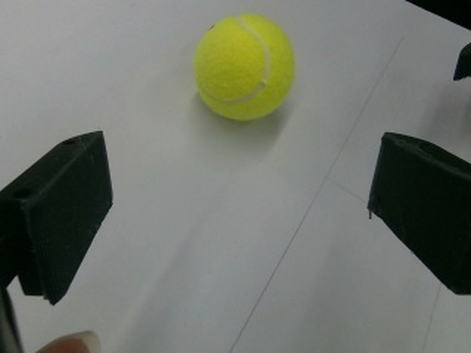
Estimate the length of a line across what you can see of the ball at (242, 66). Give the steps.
True span ≈ 6.0 cm
Edges: (195, 71), (293, 62)
Span in the image = √((293 − 195)² + (71 − 62)²) = 98 px
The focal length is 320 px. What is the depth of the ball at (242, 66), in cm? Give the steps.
Depth = focal length × true span ÷ span in the image = 320 × 6.0 ÷ 98 = 19.6 cm
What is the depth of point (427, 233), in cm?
7.9
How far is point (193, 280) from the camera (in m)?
0.179
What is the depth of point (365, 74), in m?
0.277
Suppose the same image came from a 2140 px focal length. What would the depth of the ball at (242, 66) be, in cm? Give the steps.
Depth = focal length × true span ÷ span in the image = 2140 × 6.0 ÷ 98 = 131.0 cm
